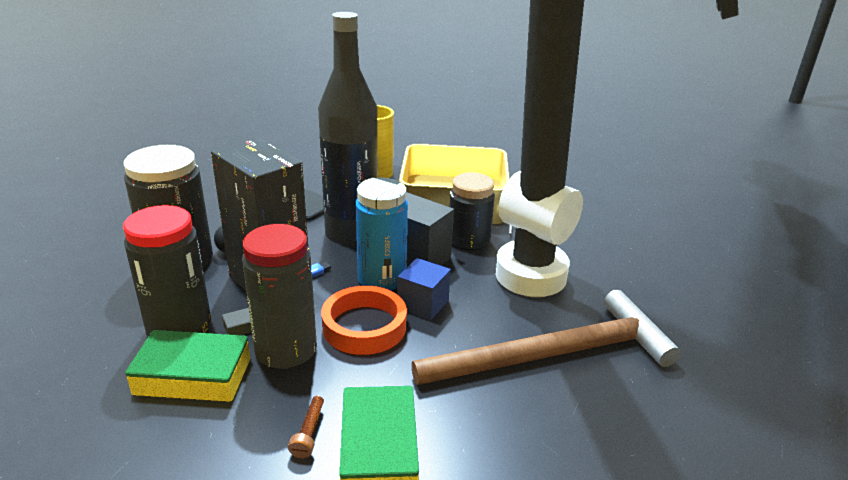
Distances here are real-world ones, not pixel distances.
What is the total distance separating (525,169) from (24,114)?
1.069 m

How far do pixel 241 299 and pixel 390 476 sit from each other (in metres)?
0.334

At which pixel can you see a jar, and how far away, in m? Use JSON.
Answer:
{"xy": [381, 232], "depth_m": 0.756}

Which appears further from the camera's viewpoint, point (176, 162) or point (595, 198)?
point (595, 198)

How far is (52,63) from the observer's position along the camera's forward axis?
1578 millimetres

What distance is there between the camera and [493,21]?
2117 millimetres

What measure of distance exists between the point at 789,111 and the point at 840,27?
106.2 centimetres

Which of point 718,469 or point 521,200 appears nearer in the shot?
point 718,469

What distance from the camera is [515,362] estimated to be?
0.689 m

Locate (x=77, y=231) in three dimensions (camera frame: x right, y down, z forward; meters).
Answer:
(-0.486, -0.012, 0.909)

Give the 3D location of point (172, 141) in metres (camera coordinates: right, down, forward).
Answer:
(-0.462, -0.181, 1.192)

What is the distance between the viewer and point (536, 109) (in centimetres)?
69.4

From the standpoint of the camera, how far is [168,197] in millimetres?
761

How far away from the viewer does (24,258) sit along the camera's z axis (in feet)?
2.780

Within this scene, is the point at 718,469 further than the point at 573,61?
No

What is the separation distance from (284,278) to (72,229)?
468 millimetres

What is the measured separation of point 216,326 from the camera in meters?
0.740

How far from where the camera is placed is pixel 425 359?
0.667 metres
